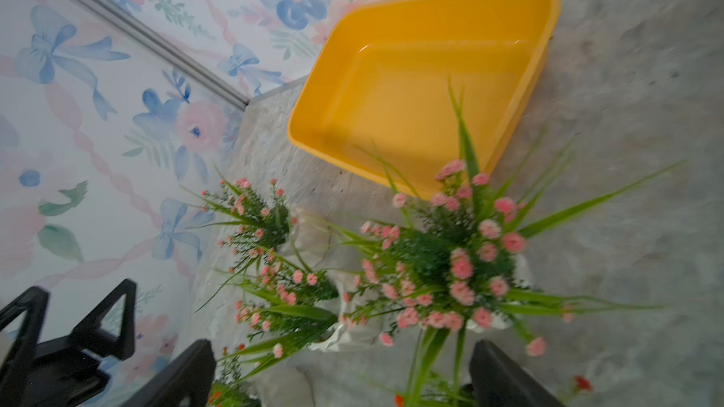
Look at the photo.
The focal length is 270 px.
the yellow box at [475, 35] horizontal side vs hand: right
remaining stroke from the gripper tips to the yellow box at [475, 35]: 38.6 centimeters
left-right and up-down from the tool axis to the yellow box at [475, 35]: right: 18.1 centimeters and up: 10.9 centimeters
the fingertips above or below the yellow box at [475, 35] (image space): below
